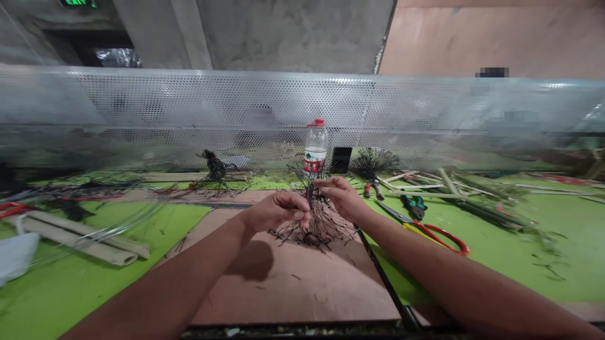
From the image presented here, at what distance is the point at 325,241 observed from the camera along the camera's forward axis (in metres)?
0.337

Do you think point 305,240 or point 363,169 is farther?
point 363,169

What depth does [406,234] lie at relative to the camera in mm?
258

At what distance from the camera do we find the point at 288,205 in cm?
27.6

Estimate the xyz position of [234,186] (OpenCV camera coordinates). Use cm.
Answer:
(-26.1, 8.3, 58.7)

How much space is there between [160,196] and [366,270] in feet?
2.280

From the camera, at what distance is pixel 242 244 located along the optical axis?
0.849 feet

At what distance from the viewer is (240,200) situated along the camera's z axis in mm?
510

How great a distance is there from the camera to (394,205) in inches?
18.93

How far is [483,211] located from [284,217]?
2.051 ft

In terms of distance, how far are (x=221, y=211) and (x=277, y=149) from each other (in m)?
0.728

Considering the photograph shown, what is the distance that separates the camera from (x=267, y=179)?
2.189 feet

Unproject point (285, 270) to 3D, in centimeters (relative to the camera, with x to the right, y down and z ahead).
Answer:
(-2.9, 24.7, 27.6)

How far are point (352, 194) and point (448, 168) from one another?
0.905 m

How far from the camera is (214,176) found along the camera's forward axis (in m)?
0.568

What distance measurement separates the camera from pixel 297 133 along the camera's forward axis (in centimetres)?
103.8

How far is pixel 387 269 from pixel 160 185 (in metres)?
0.825

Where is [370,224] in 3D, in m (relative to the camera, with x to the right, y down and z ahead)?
(0.134, 0.139, 0.288)

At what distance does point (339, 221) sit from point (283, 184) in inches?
11.61
